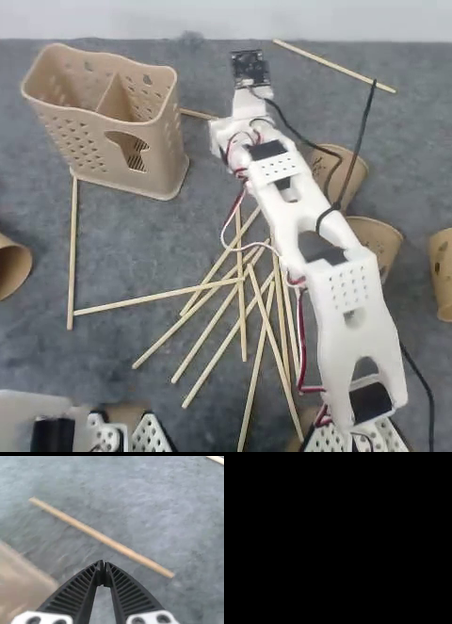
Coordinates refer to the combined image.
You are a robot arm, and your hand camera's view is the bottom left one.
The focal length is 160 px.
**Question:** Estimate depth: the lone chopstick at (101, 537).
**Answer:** I'd estimate 0.190 metres.

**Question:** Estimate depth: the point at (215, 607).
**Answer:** I'd estimate 0.144 metres.

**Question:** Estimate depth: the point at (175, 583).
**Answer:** I'd estimate 0.156 metres.

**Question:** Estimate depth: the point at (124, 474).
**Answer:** I'd estimate 0.223 metres.

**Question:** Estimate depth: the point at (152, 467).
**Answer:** I'd estimate 0.218 metres.

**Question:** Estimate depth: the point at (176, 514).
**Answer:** I'd estimate 0.183 metres.

